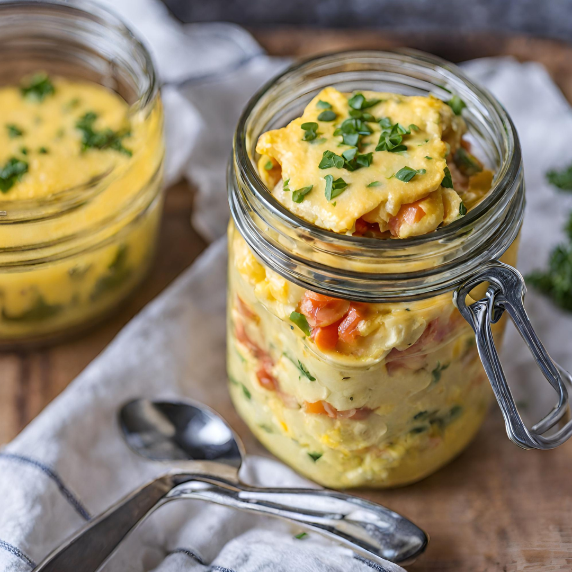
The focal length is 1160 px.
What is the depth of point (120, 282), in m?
0.418
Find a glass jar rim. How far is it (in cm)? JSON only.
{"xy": [304, 231], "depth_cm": 30.9}
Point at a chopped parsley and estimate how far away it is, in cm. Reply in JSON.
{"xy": [100, 135], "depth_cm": 41.4}
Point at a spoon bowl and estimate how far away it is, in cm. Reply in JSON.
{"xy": [179, 432], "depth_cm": 39.0}
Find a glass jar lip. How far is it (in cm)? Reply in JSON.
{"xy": [368, 242], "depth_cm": 30.4}
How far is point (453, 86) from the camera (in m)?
0.363
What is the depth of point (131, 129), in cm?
40.6
